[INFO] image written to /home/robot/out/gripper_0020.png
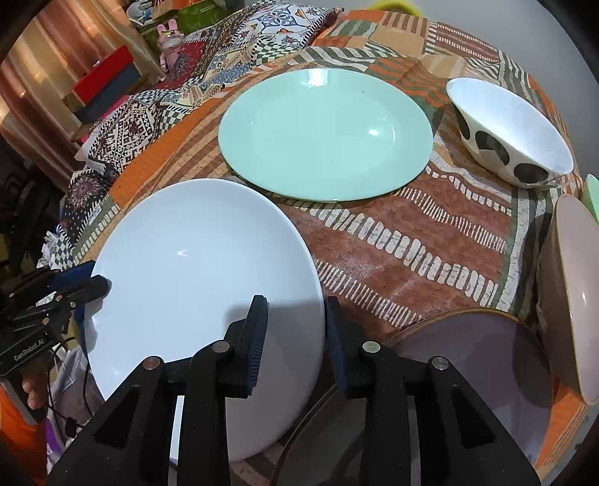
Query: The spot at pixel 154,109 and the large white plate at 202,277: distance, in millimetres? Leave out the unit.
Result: 503
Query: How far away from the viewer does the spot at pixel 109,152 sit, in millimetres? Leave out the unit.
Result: 403
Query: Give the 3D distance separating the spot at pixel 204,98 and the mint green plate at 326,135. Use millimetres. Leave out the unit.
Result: 357
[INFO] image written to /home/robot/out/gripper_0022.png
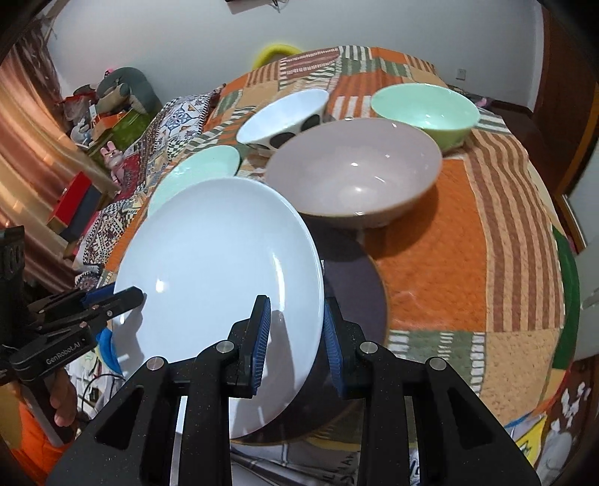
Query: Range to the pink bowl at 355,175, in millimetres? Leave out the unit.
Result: 229
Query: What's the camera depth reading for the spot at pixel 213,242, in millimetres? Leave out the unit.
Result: 173
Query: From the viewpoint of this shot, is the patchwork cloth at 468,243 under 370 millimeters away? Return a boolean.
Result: True
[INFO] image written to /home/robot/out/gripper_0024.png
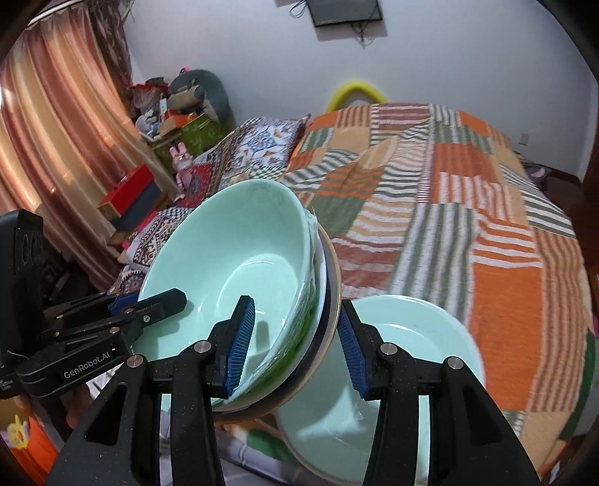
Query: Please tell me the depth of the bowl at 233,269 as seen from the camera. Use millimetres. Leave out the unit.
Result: 174
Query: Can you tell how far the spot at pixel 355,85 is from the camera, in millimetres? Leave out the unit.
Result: 1122
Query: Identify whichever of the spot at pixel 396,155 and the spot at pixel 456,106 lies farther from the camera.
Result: spot at pixel 456,106
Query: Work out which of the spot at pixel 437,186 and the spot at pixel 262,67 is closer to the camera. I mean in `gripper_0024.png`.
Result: spot at pixel 437,186
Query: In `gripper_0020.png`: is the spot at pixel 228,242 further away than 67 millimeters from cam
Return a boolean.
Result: True
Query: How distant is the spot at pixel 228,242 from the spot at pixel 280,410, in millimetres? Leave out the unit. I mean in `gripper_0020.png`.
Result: 104
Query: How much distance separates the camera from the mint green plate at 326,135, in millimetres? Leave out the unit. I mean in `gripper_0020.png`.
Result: 174
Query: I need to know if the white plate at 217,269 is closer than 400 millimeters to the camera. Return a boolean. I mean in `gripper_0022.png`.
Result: True
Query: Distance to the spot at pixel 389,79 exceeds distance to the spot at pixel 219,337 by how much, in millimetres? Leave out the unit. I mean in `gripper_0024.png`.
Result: 942
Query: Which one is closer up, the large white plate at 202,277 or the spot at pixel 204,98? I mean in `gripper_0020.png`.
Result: large white plate at 202,277
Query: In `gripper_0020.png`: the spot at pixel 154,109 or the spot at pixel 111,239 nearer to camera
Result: spot at pixel 111,239
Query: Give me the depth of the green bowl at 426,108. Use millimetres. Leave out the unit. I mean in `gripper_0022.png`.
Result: 246
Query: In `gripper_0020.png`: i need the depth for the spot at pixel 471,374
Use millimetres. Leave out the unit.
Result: 76
